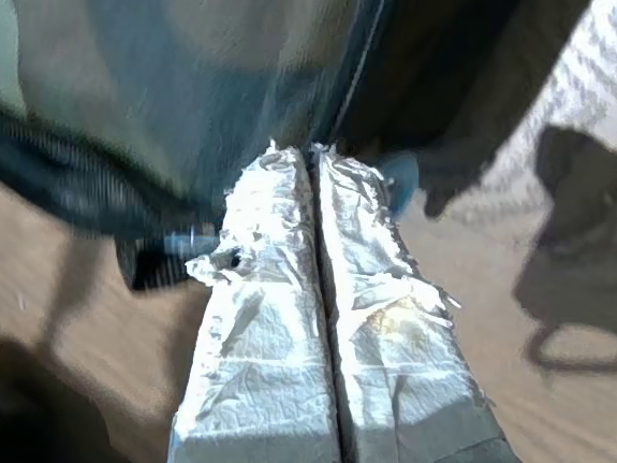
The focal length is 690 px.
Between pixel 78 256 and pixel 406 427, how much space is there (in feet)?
1.280

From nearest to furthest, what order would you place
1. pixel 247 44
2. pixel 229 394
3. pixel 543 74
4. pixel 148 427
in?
pixel 229 394, pixel 247 44, pixel 543 74, pixel 148 427

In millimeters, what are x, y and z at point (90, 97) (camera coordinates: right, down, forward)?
(-62, -38, 191)

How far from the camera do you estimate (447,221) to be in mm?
333

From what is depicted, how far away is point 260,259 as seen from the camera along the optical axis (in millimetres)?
94

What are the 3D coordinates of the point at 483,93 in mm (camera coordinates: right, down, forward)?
(76, -61, 311)

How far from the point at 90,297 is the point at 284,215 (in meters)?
0.366

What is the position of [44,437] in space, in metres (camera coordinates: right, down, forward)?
(-0.183, 0.143, 0.468)

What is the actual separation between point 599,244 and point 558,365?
6.0cm

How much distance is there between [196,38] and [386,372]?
0.398ft

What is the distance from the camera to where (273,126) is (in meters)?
0.173

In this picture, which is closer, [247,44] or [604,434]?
[247,44]

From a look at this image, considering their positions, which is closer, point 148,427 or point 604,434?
point 604,434

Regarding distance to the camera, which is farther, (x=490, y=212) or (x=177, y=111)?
(x=490, y=212)

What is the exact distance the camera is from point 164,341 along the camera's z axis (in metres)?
0.420

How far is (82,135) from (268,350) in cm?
13.6

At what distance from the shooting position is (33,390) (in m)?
0.484

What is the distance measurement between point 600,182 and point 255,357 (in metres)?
0.257

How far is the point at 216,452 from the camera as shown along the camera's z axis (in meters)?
0.073

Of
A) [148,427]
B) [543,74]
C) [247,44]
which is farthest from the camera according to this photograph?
[148,427]

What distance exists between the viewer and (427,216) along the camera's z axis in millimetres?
336

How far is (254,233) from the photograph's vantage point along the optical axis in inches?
3.92

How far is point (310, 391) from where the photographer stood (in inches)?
3.08
